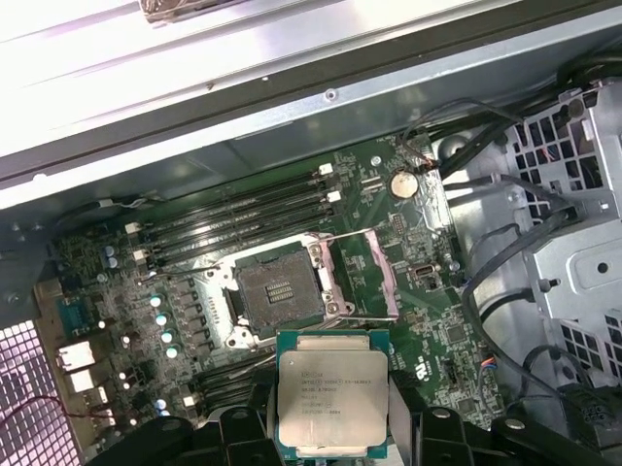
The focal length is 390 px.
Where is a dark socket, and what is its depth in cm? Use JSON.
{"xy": [277, 292], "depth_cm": 29.7}
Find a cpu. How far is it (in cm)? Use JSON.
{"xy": [332, 391], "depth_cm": 14.6}
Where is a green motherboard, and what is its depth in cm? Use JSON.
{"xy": [442, 321], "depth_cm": 30.1}
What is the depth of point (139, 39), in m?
0.32
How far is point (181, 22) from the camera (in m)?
0.32
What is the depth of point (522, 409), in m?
0.31
